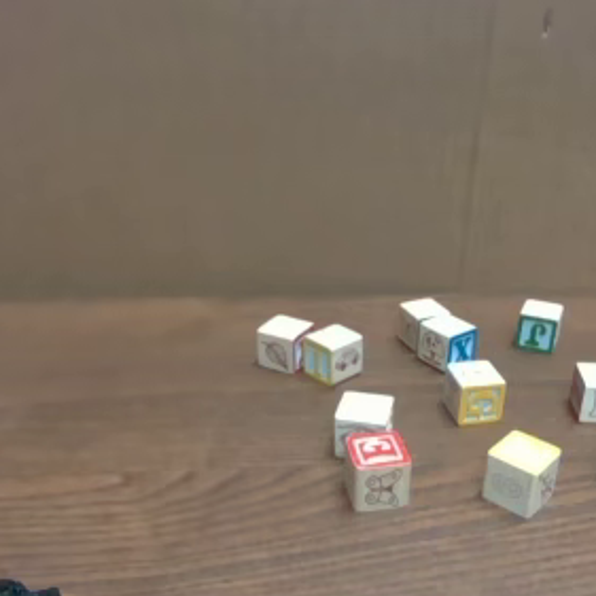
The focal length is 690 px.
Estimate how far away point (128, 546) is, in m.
0.342
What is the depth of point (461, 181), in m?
0.594
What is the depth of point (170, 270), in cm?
61.4
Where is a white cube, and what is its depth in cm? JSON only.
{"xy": [363, 421], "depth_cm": 39.4}
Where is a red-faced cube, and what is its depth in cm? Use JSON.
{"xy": [378, 474], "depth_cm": 35.8}
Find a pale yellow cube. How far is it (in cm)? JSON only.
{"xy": [522, 474], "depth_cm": 35.9}
